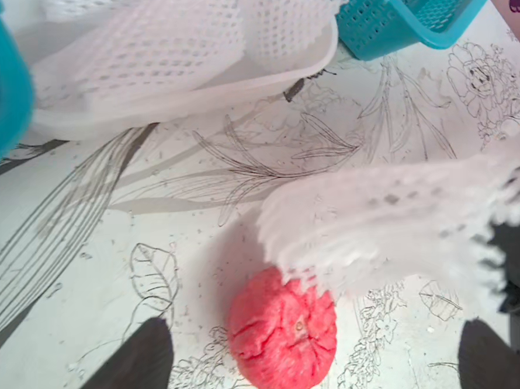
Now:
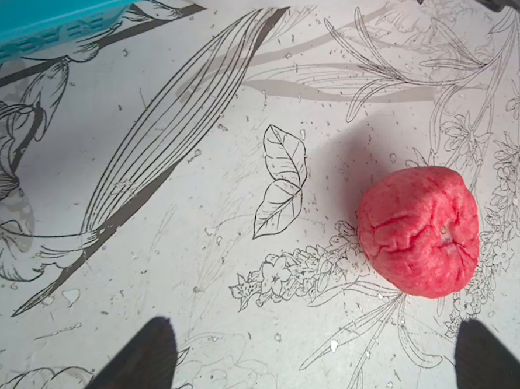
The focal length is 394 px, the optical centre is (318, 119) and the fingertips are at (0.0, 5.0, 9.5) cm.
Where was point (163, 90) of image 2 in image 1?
[21, 229]
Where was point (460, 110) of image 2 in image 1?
[334, 194]
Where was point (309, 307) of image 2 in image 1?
out of view
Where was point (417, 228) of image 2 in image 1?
[265, 333]
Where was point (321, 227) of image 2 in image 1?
[194, 337]
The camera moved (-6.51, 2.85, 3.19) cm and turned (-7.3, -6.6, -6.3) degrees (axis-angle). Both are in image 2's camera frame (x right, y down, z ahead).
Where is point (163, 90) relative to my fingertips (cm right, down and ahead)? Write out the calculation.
In image 1: (21, 229)
Lens distortion: small
Without the rotation = (21, 229) rotated by (7.3, 6.6, 6.3) degrees = (85, 143)
Parallax in x = 85 − 163 = -78 px
Pixels from centre = 85 − 318 = -233 px
Depth = (focal length × move right − pixels from centre × move ahead) / parallax = (394 × (-6.51) − (-233) × 3.19) / (-78) = (-2564.94 − (-743.27)) / (-78) = -1821.67 / (-78) = 23.4 cm
Right of the camera = (x − centre x) × depth / focal length = (163 − 318) × 23.4 / 394 = -9.2 cm
Down from the camera = (y − centre y) × depth / focal length = (90 − 119) × 23.4 / 394 = -1.7 cm
From the fingertips = (right, down, depth) − fingertips = (-9.2, -1.7, 23.4) − (0.0, 5.0, 9.5) = (-9.2, -6.7, 13.9) cm
If I closed now, would that point be between the fingertips? no
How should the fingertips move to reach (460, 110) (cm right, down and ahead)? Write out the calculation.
In image 1: (334, 194)
Lens distortion: small
Without the rotation = (334, 194) rotated by (7.3, 6.6, 6.3) degrees = (374, 147)
Parallax in x = 374 − 460 = -86 px
Pixels from centre = 374 − 318 = 56 px
Depth = (focal length × move right − pixels from centre × move ahead) / parallax = (394 × (-6.51) − 56 × 3.19) / (-86) = (-2564.94 − 178.64) / (-86) = -2743.58 / (-86) = 31.9 cm
Right of the camera = (x − centre x) × depth / focal length = (460 − 318) × 31.9 / 394 = 11.5 cm
Down from the camera = (y − centre y) × depth / focal length = (110 − 119) × 31.9 / 394 = -0.7 cm
From the fingertips = (right, down, depth) − fingertips = (11.5, -0.7, 31.9) − (0.0, 5.0, 9.5) = (11.5, -5.7, 22.4) cm
If I closed now, would that point be between the fingertips? no
